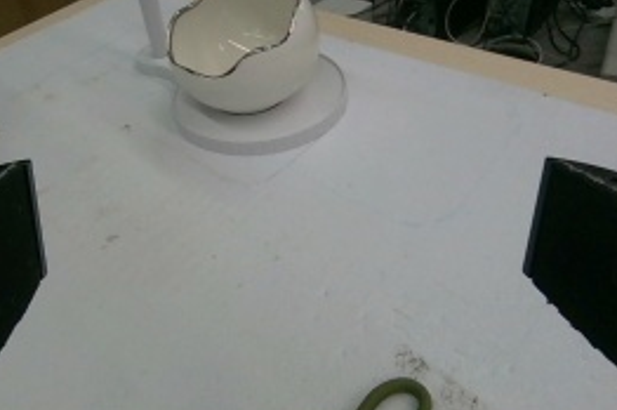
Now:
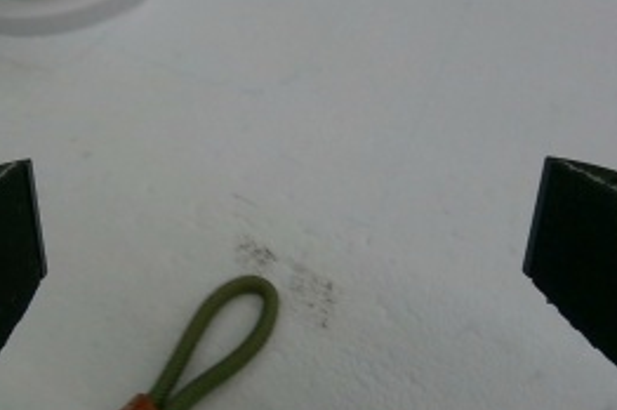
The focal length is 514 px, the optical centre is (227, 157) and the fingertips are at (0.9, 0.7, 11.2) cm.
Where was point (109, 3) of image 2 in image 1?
[297, 136]
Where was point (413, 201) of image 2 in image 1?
[553, 341]
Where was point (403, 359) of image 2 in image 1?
out of view
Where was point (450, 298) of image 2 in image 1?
out of view
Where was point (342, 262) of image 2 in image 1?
[487, 383]
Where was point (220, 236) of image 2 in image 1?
[382, 342]
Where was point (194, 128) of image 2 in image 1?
[363, 249]
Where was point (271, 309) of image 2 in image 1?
out of view
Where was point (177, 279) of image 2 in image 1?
[347, 370]
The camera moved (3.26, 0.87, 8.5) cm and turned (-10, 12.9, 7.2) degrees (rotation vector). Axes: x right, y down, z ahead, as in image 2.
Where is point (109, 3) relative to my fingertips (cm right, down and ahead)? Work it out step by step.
Same point in image 1: (297, 136)
Lens distortion: small
Corrected for the turn = (297, 136) rotated by (10, -12.9, -7.2) degrees = (172, 43)
Disparity in x = 172 − 109 = 63 px
Pixels from centre = 172 − 227 = -55 px
Depth = (focal length × move right − pixels from centre × move ahead) / disparity = (514 × 3.26 − (-55) × 8.5) / 63 = (1675.64 − (-467.5)) / 63 = 2143.14 / 63 = 34.0 cm
Right of the camera = (x − centre x) × depth / focal length = (109 − 227) × 34.0 / 514 = -7.8 cm
Down from the camera = (y − centre y) × depth / focal length = (3 − 157) × 34.0 / 514 = -10.2 cm
Offset = (right, down, depth) − fingertips = (-7.8, -10.2, 34.0) − (0.9, 0.7, 11.2) = (-8.7, -10.9, 22.8) cm
Would the fingertips close on that exact spot? no
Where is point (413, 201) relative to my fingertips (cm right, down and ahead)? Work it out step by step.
Same point in image 1: (553, 341)
Lens distortion: small
Corrected for the turn = (553, 341) rotated by (10, -12.9, -7.2) degrees = (412, 202)
Disparity in x = 412 − 413 = -1 px, too small to triangulate
Depth ≈ 23.7 cm
Right of the camera = (x − centre x) × depth / focal length = (413 − 227) × 23.7 / 514 = 8.6 cm
Down from the camera = (y − centre y) × depth / focal length = (201 − 157) × 23.7 / 514 = 2.0 cm
Offset = (right, down, depth) − fingertips = (8.6, 2.0, 23.7) − (0.9, 0.7, 11.2) = (7.7, 1.3, 12.5) cm
Would the fingertips close on that exact spot? no
